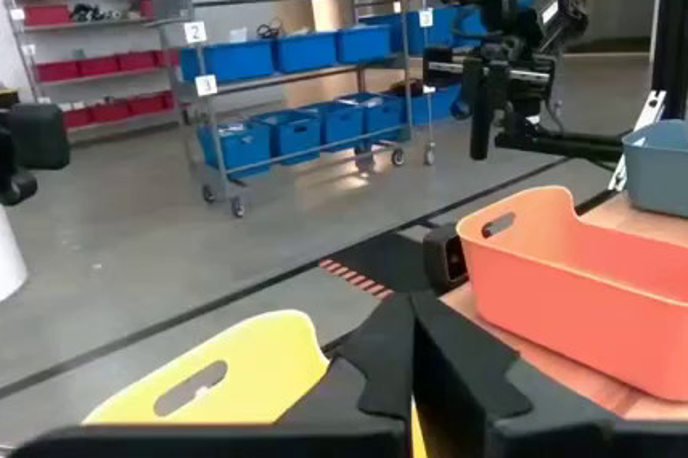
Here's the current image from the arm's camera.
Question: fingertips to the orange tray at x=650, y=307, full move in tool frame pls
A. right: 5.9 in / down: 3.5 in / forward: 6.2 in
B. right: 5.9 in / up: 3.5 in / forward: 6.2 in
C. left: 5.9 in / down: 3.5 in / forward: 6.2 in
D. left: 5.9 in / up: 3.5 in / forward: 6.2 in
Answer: A

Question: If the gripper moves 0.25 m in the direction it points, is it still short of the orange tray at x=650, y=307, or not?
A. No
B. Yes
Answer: A

